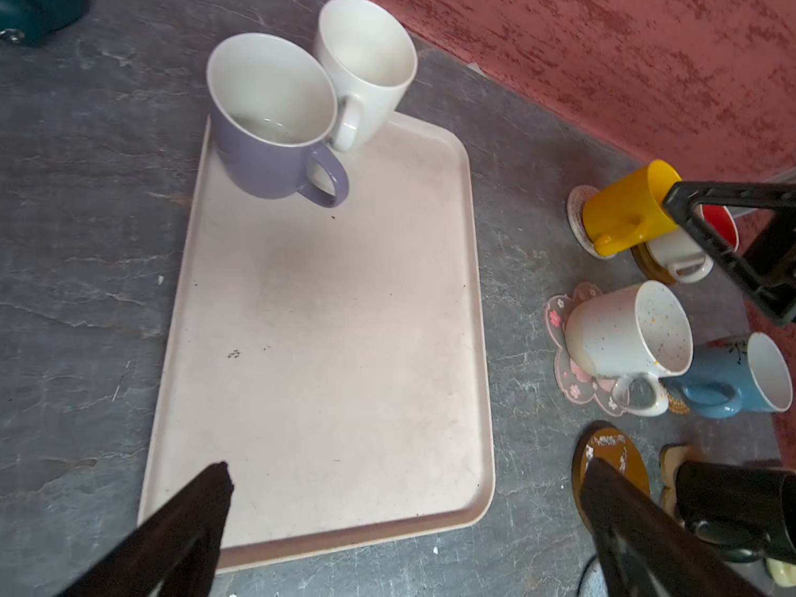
Input: Find the left/right offset of the pink flower coaster at (570, 368) relative to the tips of the gripper.
[A] 197 millimeters to the right
[B] 197 millimeters to the left
Output: [A] 197 millimeters to the right
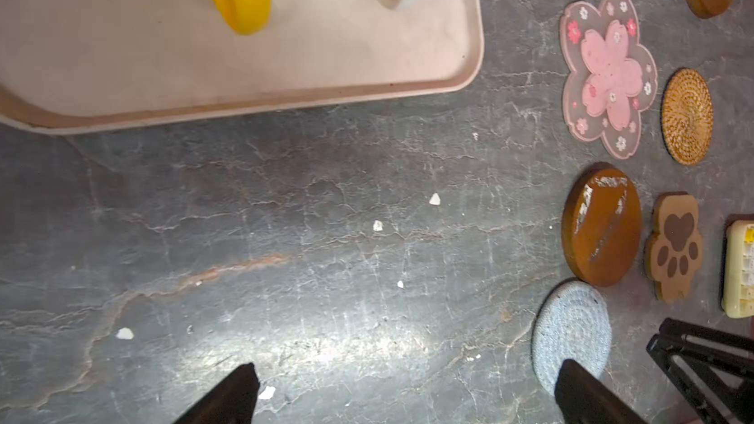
Input: Find the left/right offset of the brown paw-print coaster at (675, 246) relative to the tips of the gripper.
[A] 325 millimeters to the left
[B] 325 millimeters to the right
Output: [B] 325 millimeters to the right
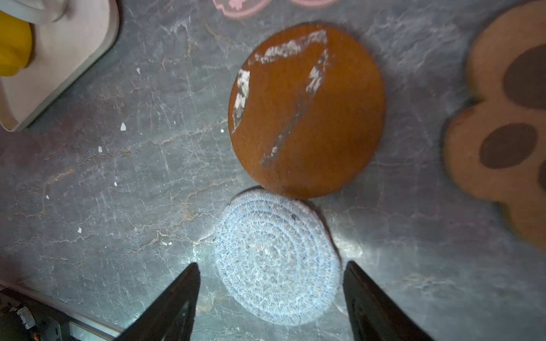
Input: Find the left/right offset of the round grey-blue crochet coaster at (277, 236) relative to the tips of the gripper.
Output: 9 millimeters to the right
